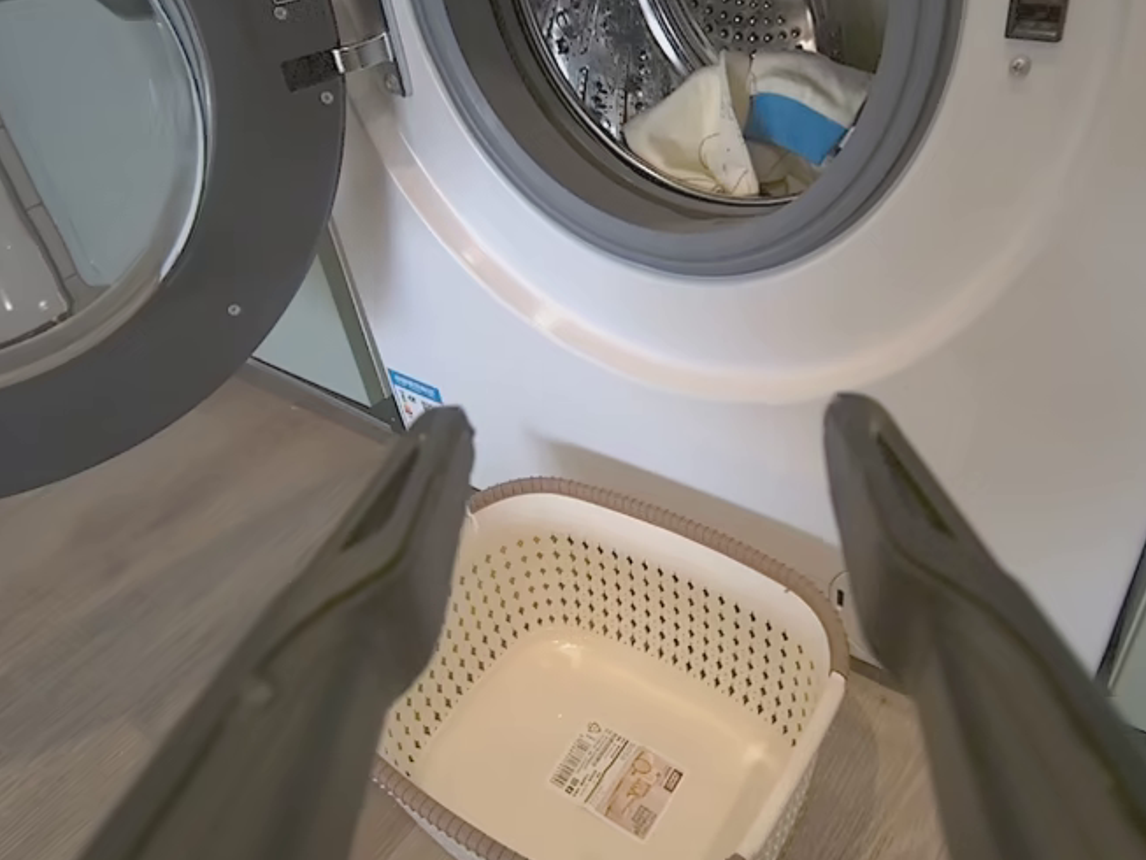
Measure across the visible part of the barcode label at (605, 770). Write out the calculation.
Physical span ≈ 7.4 cm
Edge pixels: (569, 749), (664, 806)
Span in the image = √((664 - 569)² + (806 - 749)²) = 111 px
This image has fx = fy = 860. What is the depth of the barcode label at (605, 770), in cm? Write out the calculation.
Distance from the camera = focal length · physical span / span in the image = 860 · 7.4 / 111 = 57.3 cm
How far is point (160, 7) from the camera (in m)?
0.449
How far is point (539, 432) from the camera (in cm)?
67.2
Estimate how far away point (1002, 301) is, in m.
0.395
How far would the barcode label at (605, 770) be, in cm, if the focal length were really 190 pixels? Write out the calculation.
Distance from the camera = focal length · physical span / span in the image = 190 · 7.4 / 111 = 12.7 cm
